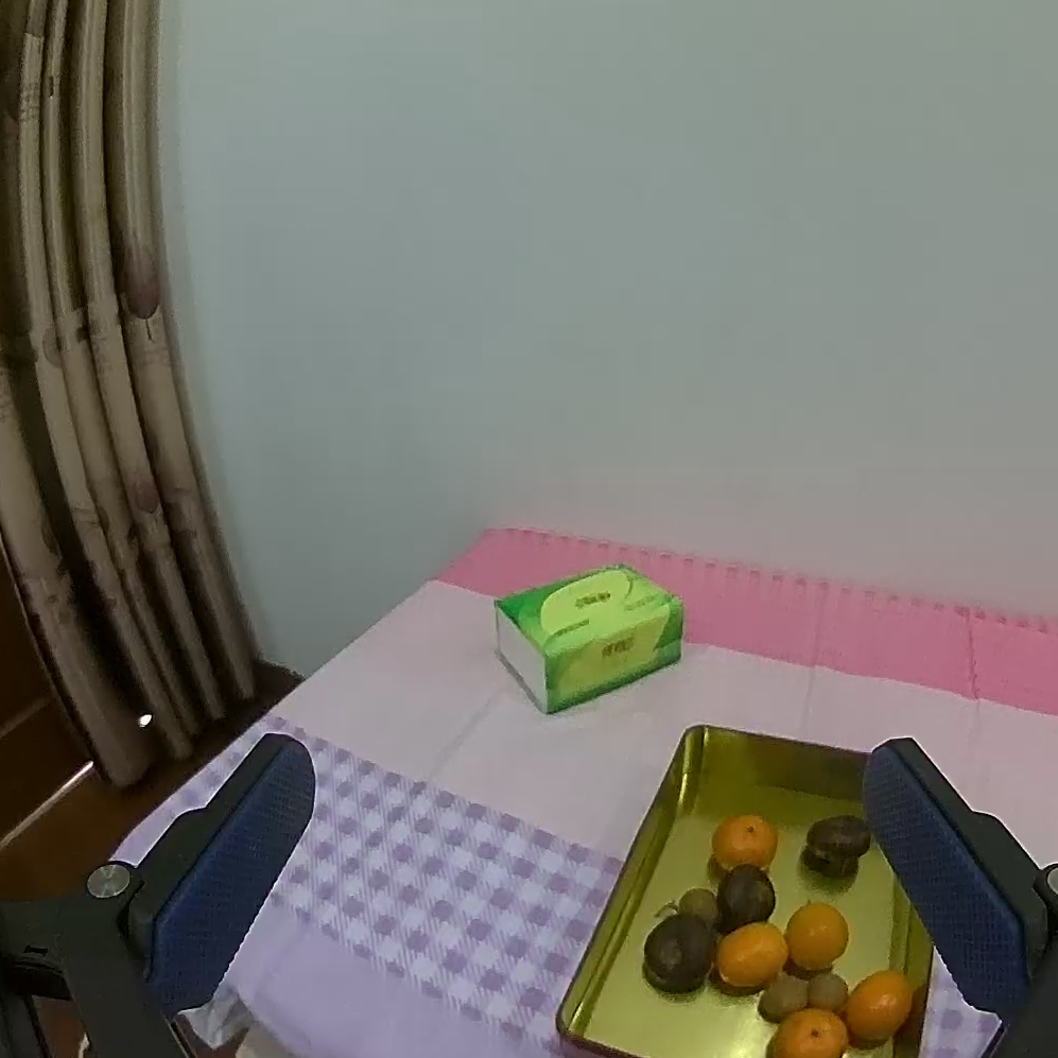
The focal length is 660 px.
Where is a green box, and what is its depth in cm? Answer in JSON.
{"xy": [580, 637], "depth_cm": 55.6}
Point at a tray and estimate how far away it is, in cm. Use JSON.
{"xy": [710, 1039], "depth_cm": 29.3}
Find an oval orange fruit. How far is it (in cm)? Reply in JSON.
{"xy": [881, 1001], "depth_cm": 26.0}
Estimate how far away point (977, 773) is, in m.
0.45
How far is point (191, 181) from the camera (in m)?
0.94
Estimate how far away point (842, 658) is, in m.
0.61
